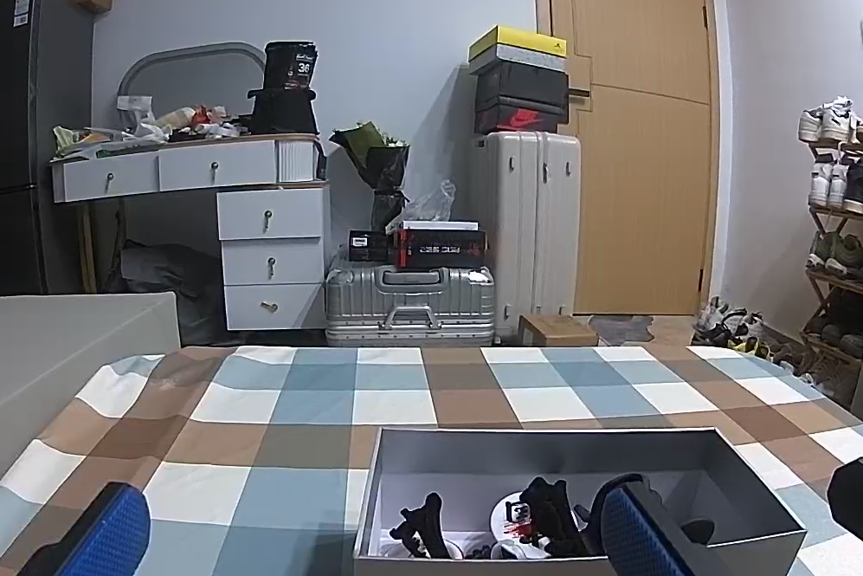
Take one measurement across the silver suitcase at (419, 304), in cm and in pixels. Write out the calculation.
Real size ≈ 46.9 cm
Edges: (326, 304), (493, 304)
Size in pixels = 493 - 326 = 167 px
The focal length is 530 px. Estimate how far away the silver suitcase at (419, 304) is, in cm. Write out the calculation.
Distance from the camera = focal length × real size / size in pixels = 530 × 46.9 / 167 = 148.8 cm
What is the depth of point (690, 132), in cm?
198.0
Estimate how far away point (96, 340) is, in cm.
43.9
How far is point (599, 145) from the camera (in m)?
2.020
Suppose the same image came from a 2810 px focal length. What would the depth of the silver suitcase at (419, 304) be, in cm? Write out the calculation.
Distance from the camera = focal length × real size / size in pixels = 2810 × 46.9 / 167 = 789.2 cm
